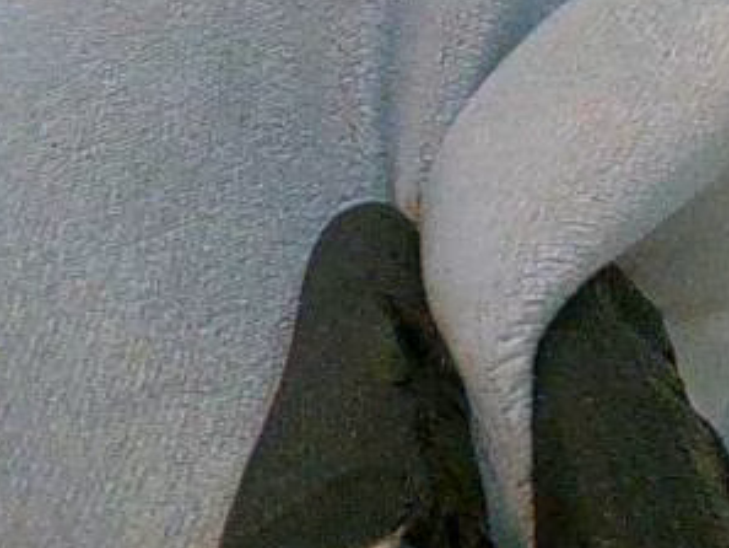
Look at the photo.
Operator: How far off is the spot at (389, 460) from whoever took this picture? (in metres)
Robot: It's 0.065m away.
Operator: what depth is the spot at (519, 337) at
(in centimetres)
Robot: 7.4cm.
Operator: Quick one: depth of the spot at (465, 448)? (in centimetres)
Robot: The depth is 7.0cm.
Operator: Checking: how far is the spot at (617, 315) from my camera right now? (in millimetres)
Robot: I'd estimate 76mm.
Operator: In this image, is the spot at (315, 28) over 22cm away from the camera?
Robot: No
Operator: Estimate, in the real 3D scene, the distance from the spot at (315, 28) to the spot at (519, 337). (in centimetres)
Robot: About 4.8cm apart.
